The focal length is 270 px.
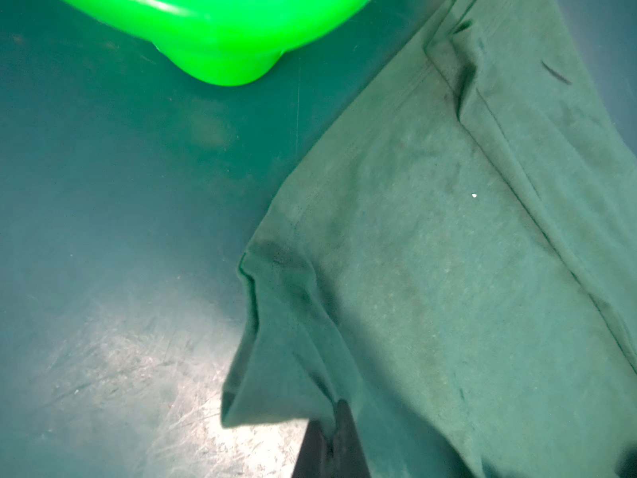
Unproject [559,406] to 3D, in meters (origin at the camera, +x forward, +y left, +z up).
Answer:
(0.219, -0.208, -0.135)

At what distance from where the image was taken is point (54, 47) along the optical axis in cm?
13.8

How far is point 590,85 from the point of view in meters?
0.214

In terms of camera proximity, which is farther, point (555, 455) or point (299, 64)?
point (555, 455)

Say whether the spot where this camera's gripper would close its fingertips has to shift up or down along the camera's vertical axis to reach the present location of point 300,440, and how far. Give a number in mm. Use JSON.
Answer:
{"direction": "down", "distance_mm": 68}

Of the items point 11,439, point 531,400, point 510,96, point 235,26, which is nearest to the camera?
point 235,26

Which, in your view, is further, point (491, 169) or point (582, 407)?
point (582, 407)

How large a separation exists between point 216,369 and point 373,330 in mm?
100

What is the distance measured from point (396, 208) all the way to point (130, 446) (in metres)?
0.205

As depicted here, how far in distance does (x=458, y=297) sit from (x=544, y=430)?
0.474 feet

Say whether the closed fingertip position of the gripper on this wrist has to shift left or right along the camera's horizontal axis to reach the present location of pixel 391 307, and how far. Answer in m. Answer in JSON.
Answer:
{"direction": "right", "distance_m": 0.048}

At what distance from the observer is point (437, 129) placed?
0.602ft

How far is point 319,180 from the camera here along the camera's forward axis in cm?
16.7

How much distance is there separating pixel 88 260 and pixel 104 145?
0.056 meters

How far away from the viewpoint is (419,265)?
0.184 meters

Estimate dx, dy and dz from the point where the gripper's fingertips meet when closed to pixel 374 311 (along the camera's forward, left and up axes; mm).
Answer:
(85, -36, 8)

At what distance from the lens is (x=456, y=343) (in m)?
0.192

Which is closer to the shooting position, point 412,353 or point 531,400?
point 412,353

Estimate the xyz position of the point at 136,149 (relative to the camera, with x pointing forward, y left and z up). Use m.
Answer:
(0.147, 0.097, 0.044)

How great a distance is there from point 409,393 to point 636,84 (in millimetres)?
314

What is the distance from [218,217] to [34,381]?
120mm

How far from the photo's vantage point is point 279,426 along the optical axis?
0.166 metres

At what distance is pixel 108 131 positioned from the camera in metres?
0.144

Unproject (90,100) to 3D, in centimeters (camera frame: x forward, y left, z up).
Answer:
(14.2, 11.6, 6.6)

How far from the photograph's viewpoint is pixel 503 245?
7.82 inches

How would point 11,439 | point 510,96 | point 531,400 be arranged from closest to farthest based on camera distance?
point 11,439
point 510,96
point 531,400

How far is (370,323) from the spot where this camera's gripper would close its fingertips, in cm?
9.1
